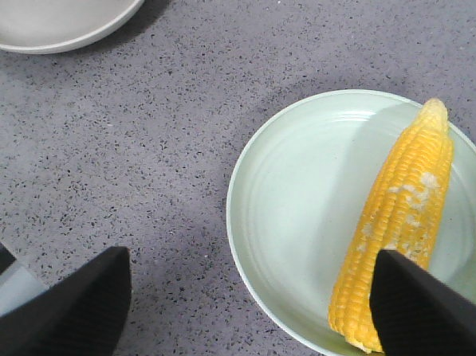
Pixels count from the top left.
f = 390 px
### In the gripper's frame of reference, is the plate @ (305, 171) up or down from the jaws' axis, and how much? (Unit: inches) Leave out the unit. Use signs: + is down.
1.3

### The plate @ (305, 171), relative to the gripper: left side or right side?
right

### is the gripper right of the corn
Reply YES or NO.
NO.

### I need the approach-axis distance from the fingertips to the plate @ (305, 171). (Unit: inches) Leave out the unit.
7.2

